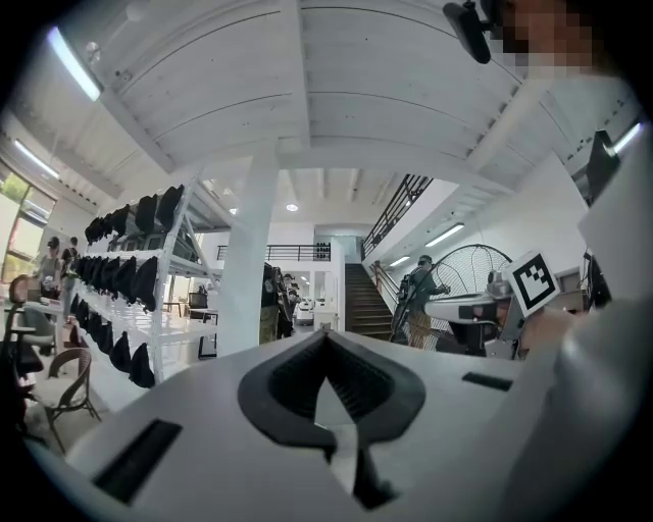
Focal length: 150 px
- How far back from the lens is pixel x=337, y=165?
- Roughly 4.9 ft from the viewpoint.
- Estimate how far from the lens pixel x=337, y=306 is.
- 11.2 ft, roughly.
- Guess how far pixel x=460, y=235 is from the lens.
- Close to 10.1 ft.
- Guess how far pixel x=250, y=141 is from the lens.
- 4.3 ft, roughly.
